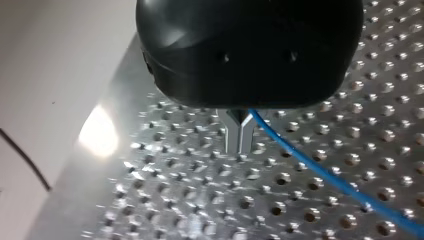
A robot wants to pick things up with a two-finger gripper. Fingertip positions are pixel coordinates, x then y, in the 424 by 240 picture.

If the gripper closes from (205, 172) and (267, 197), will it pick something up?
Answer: No

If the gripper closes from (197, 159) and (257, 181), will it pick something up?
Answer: No

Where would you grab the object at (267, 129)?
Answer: [[268, 163], [280, 120]]

